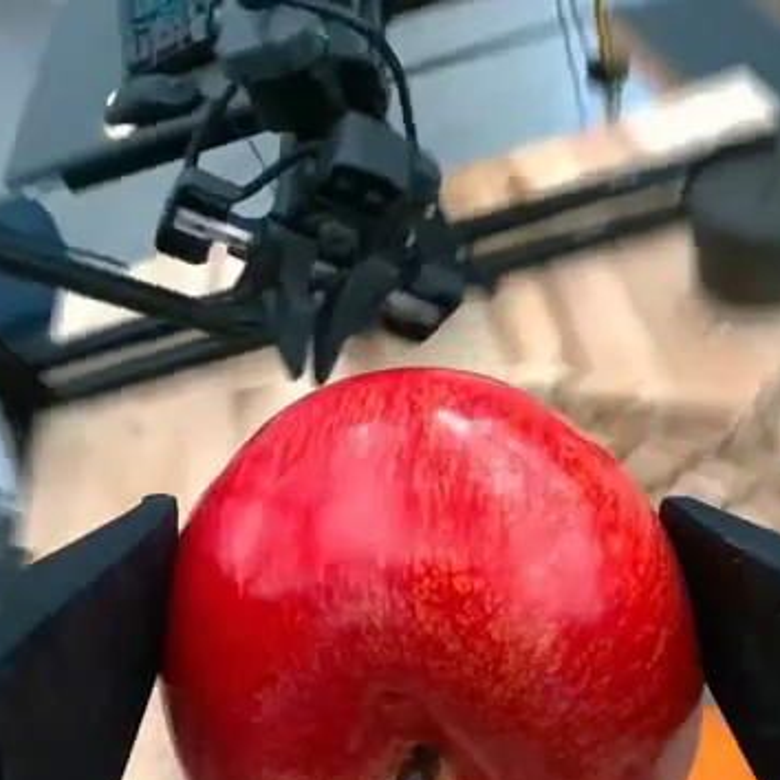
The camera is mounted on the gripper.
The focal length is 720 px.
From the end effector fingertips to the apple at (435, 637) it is 1.3 inches.
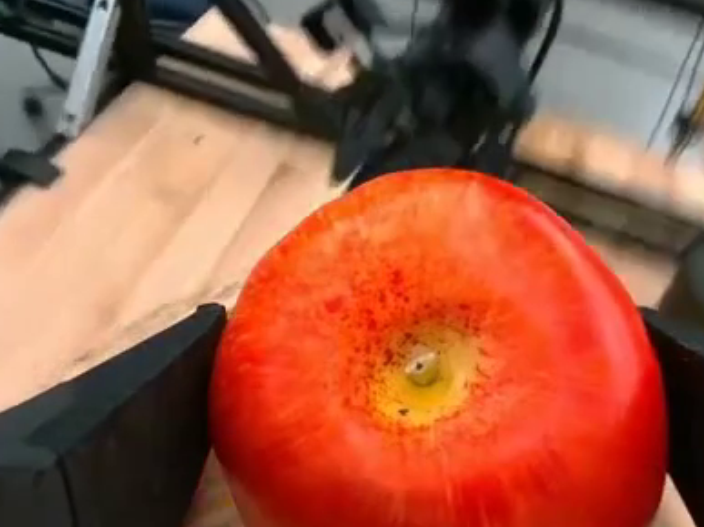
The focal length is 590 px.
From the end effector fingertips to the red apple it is 1.2 inches.
